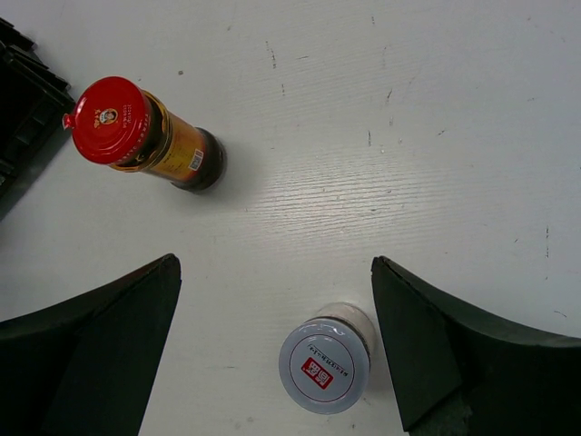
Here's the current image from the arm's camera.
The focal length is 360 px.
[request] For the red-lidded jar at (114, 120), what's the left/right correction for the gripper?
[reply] It comes to 121 mm left.
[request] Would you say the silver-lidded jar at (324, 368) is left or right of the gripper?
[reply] I'd say right.
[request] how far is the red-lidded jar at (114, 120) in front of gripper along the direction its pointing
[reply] I'd say 135 mm.
